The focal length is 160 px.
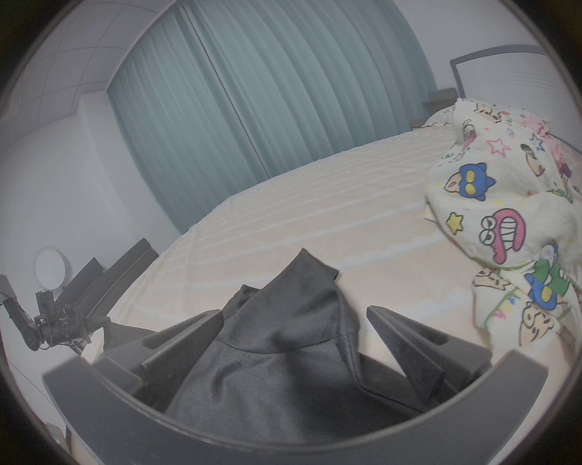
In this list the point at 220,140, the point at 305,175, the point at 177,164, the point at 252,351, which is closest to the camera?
the point at 252,351

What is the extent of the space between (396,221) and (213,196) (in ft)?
5.83

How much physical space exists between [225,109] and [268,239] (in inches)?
56.98

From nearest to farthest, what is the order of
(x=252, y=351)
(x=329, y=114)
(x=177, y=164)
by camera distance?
(x=252, y=351) → (x=329, y=114) → (x=177, y=164)

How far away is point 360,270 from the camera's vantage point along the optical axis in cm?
15.9

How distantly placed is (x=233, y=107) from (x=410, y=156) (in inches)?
54.72

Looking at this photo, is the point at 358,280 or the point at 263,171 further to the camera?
the point at 263,171

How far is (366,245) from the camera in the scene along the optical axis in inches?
7.27

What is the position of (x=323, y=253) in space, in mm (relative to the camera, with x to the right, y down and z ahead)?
(43, 28, 207)

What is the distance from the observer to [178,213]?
71.85 inches

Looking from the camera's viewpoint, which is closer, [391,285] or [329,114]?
[391,285]

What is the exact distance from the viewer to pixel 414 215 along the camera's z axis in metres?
0.19

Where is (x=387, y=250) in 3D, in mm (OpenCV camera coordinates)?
(111, 21, 163)

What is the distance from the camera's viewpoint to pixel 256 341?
0.12 m

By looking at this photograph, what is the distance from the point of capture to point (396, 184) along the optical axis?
27.5cm

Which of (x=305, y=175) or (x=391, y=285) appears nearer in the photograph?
(x=391, y=285)

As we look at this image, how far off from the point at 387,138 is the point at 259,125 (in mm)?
983

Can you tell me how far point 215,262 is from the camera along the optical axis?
0.32 meters

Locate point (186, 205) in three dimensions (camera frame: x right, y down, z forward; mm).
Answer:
(-1313, -346, 1733)

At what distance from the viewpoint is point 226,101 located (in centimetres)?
105.2

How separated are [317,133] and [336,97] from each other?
0.33 metres

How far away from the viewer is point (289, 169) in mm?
1318

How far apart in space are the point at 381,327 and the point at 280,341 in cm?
8.5
